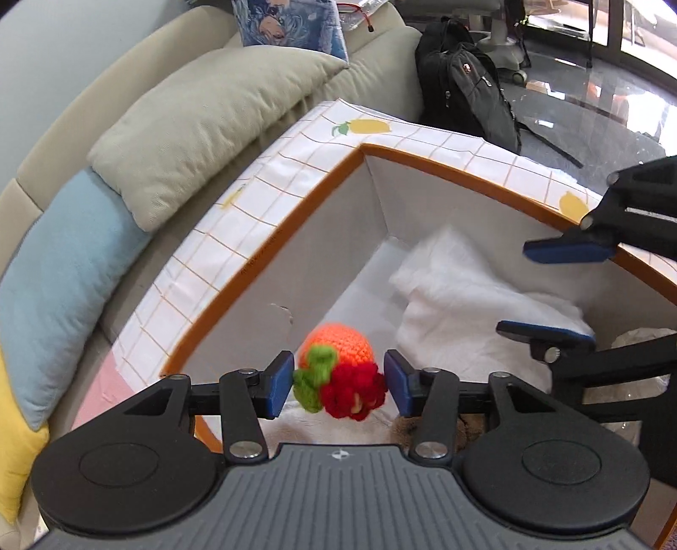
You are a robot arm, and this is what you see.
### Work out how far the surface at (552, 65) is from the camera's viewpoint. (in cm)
I'd estimate 102.1 centimeters.

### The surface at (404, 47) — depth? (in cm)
61.4 centimeters, roughly.

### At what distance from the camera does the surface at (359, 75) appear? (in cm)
The depth is 56.8 centimeters.

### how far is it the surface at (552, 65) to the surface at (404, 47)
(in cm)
Close to 111.4 centimeters.

